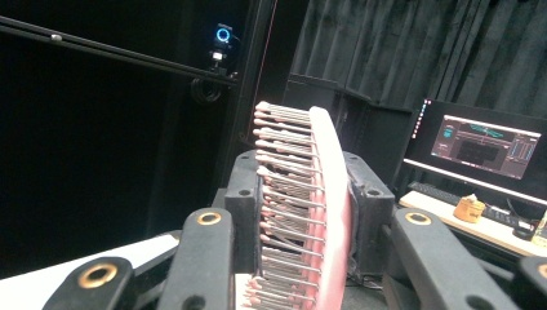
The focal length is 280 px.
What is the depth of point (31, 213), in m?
1.010
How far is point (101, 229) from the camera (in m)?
1.217
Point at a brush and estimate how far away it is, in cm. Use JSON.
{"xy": [320, 215], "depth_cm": 9.2}
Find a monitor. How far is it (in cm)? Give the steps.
Position in the image: (479, 145)
Edges: (474, 184), (496, 111)
Size in the image = √((496 − 474)² + (184 − 111)²) = 76 px
Physical size ≈ 34.5 cm
Distance = focal length × physical size ÷ size in the image = 280 × 34.5 ÷ 76 = 127.1 cm
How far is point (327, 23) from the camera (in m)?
2.211
